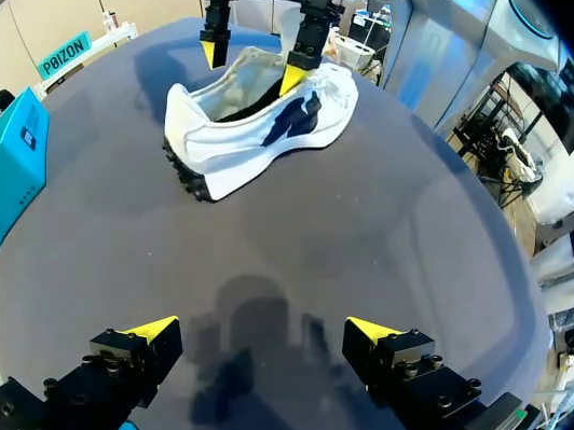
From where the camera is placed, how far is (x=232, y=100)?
23.6cm

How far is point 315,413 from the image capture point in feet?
0.508

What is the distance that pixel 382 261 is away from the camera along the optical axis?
9.11 inches

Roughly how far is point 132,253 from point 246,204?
5.57 inches

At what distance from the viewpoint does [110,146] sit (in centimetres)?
27.5

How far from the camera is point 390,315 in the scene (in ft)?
0.675

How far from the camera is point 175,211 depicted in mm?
234

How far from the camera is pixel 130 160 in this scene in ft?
0.863

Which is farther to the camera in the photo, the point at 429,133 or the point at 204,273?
the point at 429,133

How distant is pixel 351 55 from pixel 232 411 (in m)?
2.439

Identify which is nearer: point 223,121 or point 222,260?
point 222,260

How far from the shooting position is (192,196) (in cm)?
24.5

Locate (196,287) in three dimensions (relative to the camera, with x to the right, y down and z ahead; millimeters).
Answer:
(-87, 70, 201)

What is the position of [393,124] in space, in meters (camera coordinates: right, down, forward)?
(0.185, -0.158, 0.342)

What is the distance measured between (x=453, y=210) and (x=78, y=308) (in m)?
0.522

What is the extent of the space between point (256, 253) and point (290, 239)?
0.125 feet

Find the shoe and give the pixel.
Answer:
(255, 126)

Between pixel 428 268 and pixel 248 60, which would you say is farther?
pixel 428 268
